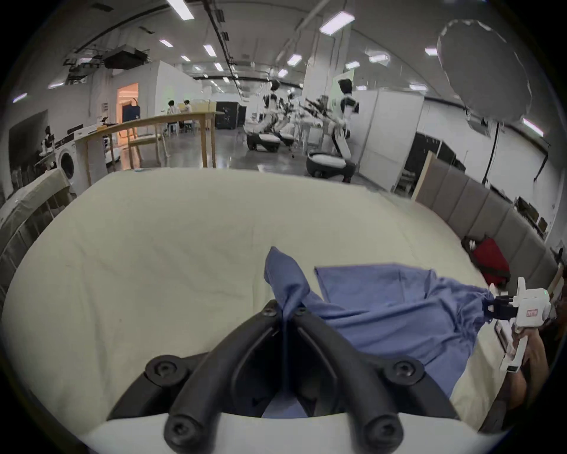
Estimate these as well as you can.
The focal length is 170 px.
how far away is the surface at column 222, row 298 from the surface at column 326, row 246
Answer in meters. 0.256
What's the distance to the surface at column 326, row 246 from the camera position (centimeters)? 38.7
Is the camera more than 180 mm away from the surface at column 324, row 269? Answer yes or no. Yes
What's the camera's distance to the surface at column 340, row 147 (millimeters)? 2159
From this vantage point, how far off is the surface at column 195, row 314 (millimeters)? 203
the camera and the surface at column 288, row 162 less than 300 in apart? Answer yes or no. Yes
